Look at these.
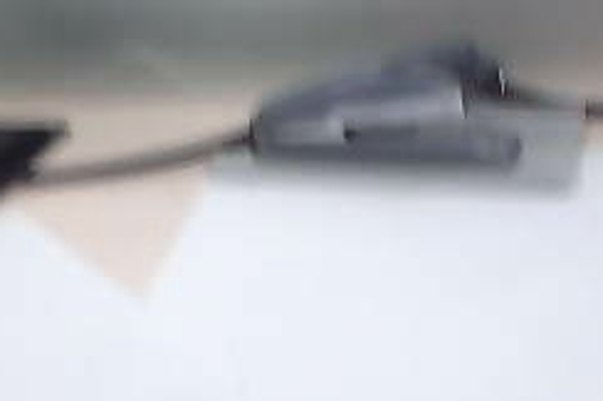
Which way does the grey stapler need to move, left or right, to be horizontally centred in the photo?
Left

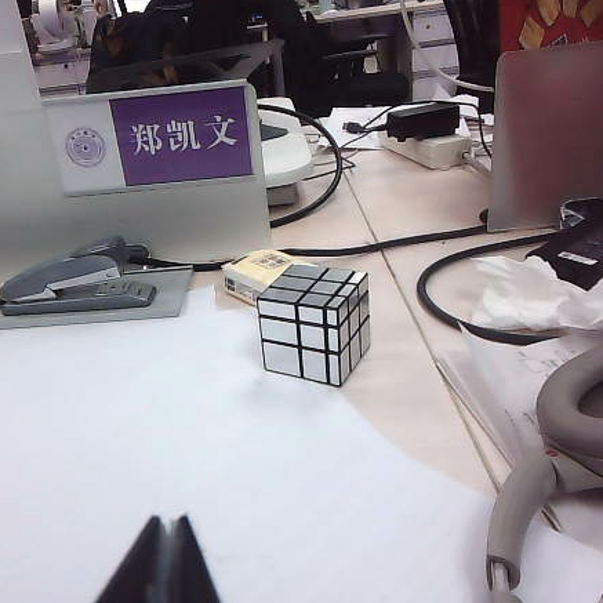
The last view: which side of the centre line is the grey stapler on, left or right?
Left

